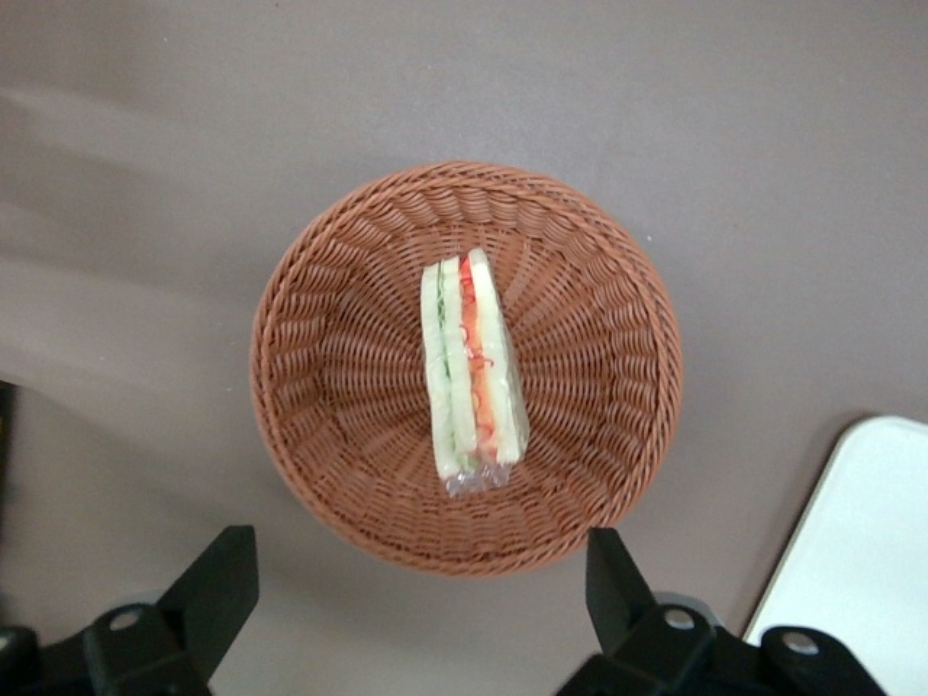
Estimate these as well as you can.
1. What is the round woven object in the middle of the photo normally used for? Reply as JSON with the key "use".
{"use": "holding or carrying items such as food"}
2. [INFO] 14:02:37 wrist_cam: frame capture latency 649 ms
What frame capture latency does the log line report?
649 ms
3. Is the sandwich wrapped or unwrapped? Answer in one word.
Wrapped
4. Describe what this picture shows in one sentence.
A wrapped sandwich lies in a round wicker basket on a grey surface, with two black gripper fingers at the bottom and part of a white object at the right.
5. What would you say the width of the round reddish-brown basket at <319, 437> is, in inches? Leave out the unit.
11.4
